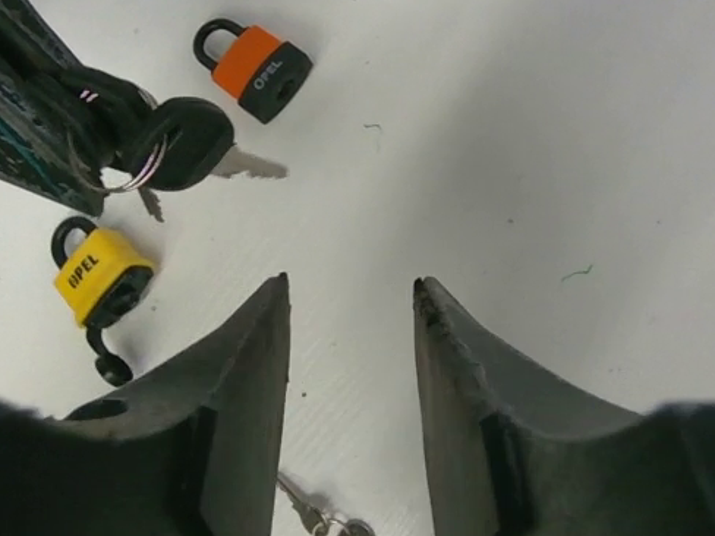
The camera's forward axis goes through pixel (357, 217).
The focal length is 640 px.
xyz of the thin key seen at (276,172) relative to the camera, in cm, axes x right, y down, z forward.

-4.7, -2.6, 36.5

